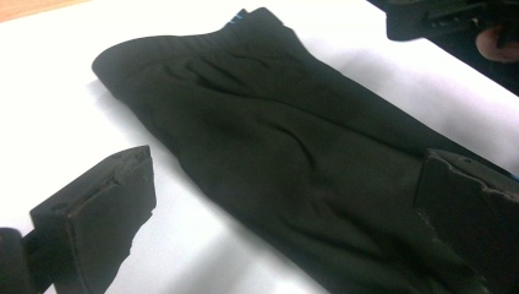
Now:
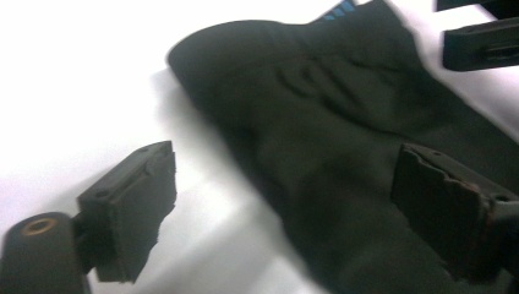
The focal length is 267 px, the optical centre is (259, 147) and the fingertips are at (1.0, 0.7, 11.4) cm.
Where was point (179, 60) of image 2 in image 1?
[98, 66]
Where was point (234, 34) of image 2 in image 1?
[136, 46]
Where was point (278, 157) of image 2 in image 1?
[173, 124]
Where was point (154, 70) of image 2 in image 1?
[89, 80]
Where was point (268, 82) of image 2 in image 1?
[159, 74]
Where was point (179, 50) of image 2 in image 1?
[98, 59]
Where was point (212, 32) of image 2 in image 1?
[120, 46]
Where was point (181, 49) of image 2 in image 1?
[100, 58]
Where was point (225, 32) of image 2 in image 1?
[130, 45]
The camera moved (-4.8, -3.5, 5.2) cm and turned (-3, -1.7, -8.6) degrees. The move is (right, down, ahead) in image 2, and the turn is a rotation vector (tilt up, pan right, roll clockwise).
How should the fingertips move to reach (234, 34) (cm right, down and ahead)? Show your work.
Same point in image 1: (136, 46)
Lens distortion: small
Without the rotation = (136, 46) rotated by (3, 1.7, 8.6) degrees = (160, 14)
Shift in x = 160 - 234 = -74 px
Pixels from centre = 160 - 259 = -99 px
Depth = (focal length * move right - pixels from centre * move ahead) / shift = (267 * (-4.8) - (-99) * 5.2) / (-74) = (-1281.6 - (-514.8)) / (-74) = -766.8 / (-74) = 10.4 cm
Right of the camera = (x - centre x) * depth / focal length = (234 - 259) * 10.4 / 267 = -1.0 cm
Down from the camera = (y - centre y) * depth / focal length = (34 - 147) * 10.4 / 267 = -4.4 cm
Offset = (right, down, depth) - fingertips = (-1.0, -4.4, 10.4) - (1.0, 0.7, 11.4) = (-2.0, -5.1, -1.0) cm
Between the fingers? no
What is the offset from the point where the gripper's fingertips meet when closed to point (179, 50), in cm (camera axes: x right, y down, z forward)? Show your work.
Same point in image 1: (98, 59)
Lens distortion: small
Without the rotation = (98, 59) rotated by (3, 1.7, 8.6) degrees = (121, 22)
Shift in x = 121 - 179 = -58 px
Pixels from centre = 121 - 259 = -138 px
Depth = (focal length * move right - pixels from centre * move ahead) / shift = (267 * (-4.8) - (-138) * 5.2) / (-58) = (-1281.6 - (-717.6)) / (-58) = -564 / (-58) = 9.7 cm
Right of the camera = (x - centre x) * depth / focal length = (179 - 259) * 9.7 / 267 = -2.9 cm
Down from the camera = (y - centre y) * depth / focal length = (50 - 147) * 9.7 / 267 = -3.5 cm
Offset = (right, down, depth) - fingertips = (-2.9, -3.5, 9.7) - (1.0, 0.7, 11.4) = (-3.9, -4.2, -1.7) cm
Between the fingers? no
